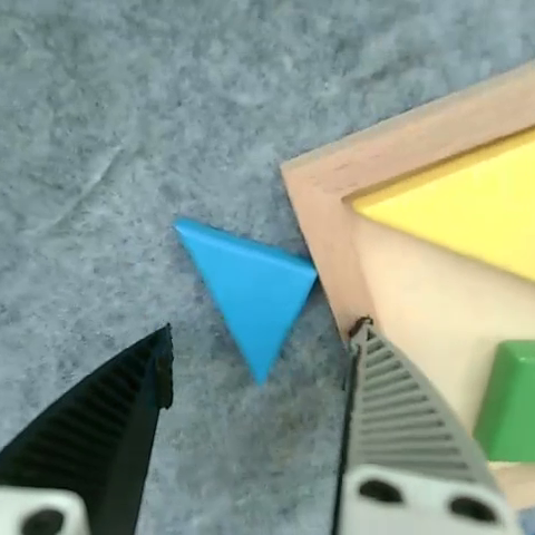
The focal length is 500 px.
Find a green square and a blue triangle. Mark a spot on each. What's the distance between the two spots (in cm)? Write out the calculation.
Green square: at (515, 429), depth ≈ 12.8 cm
Blue triangle: at (260, 284), depth ≈ 11.7 cm
Offset across the image ≈ 7.6 cm
Depth offset = 12.8 - 11.7 = 1.1 cm
Distance = sqrt(offset across the image^2 + depth offset^2) = sqrt(7.6^2 + 1.1^2) = 7.7 cm
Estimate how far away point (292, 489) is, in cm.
15.5
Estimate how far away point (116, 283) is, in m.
0.12
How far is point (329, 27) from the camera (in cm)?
10.1
